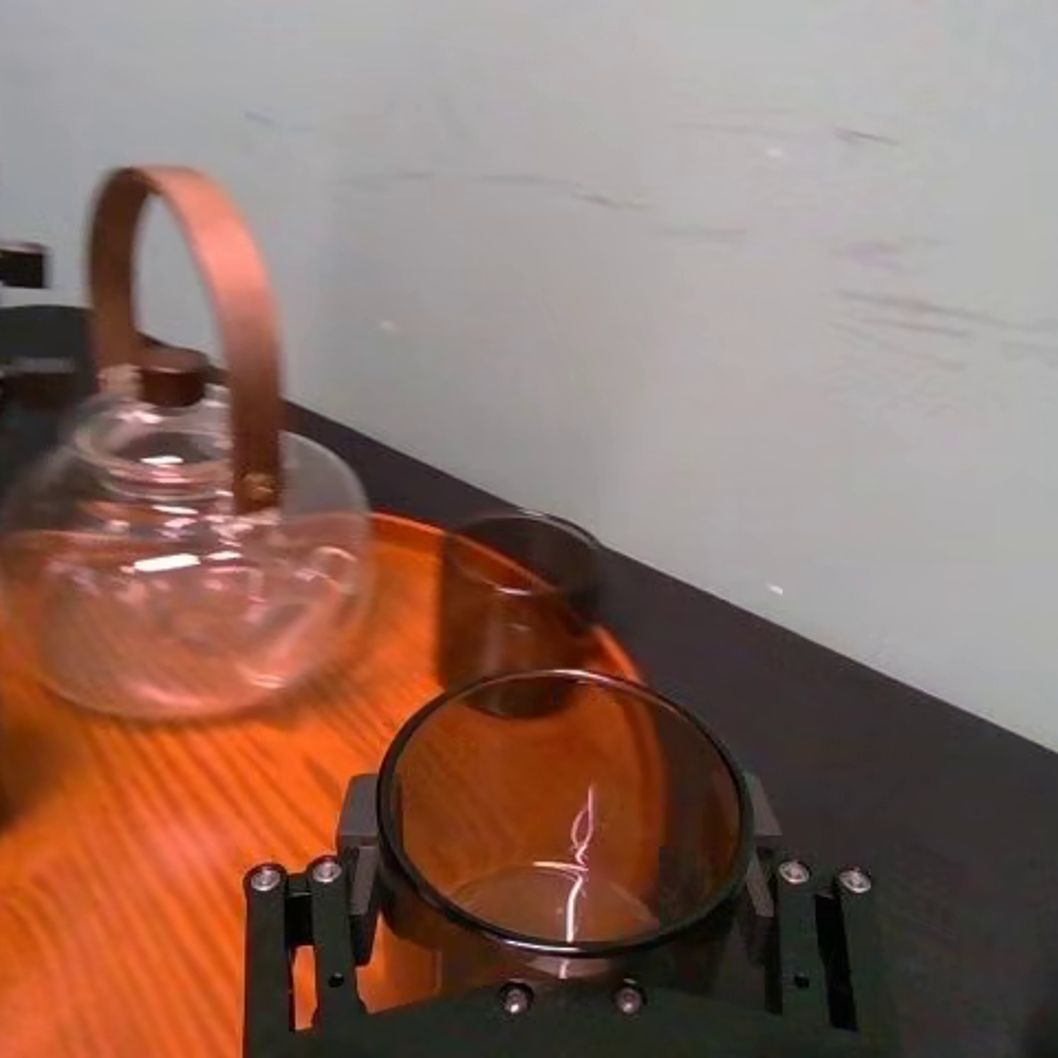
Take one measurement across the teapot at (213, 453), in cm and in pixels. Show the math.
Physical size: about 15.9 cm
Edge pixels: (131, 718), (268, 281)
Apparent size = sqrt((268 - 131)^2 + (718 - 281)^2) = 458 px
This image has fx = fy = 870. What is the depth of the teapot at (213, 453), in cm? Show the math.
Depth = focal length * physical size / apparent size = 870 * 15.9 / 458 = 30.2 cm
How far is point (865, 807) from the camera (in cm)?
32.2
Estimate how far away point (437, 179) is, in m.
0.505
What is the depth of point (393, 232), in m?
0.539
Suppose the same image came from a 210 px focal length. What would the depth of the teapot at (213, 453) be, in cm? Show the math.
Depth = focal length * physical size / apparent size = 210 * 15.9 / 458 = 7.3 cm
